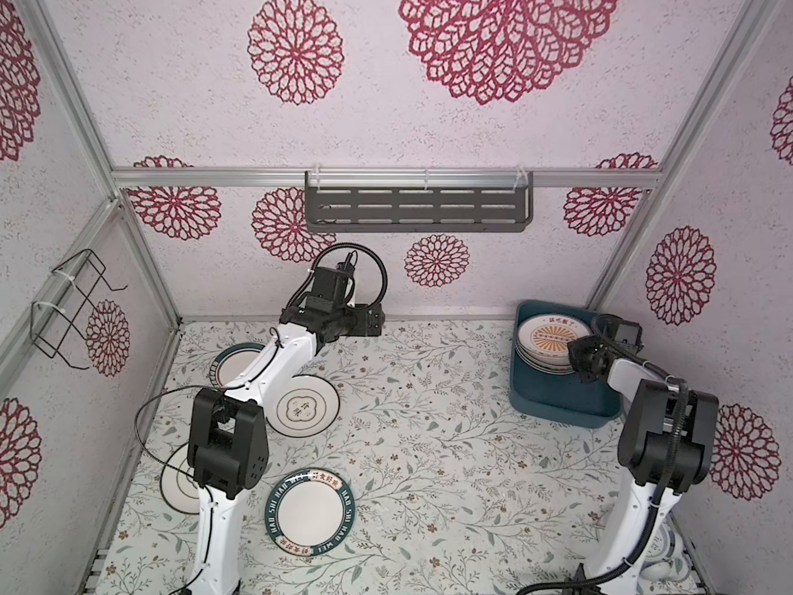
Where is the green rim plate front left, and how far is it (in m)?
(309, 524), 0.868 m
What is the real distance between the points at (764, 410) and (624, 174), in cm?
55.3
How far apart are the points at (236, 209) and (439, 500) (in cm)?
79.8
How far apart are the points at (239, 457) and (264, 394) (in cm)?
8.7
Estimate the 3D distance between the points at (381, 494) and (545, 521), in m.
0.332
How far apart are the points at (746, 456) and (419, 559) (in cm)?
61.5
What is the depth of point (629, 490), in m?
0.610
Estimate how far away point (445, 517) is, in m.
0.883
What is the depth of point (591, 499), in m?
0.910
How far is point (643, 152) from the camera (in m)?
0.938
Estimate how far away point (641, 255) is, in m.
1.075
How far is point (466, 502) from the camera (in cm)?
90.6
